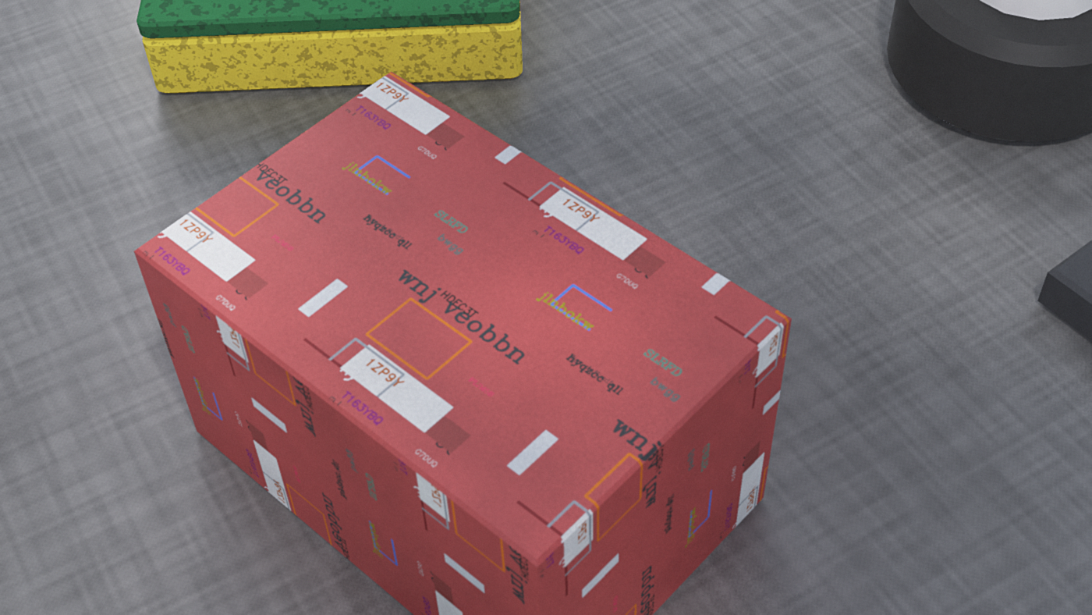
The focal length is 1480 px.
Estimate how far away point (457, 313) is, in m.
0.299
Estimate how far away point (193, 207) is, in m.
0.415
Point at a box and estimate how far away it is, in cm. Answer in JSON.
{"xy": [469, 366], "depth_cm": 29.0}
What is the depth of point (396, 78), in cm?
34.6
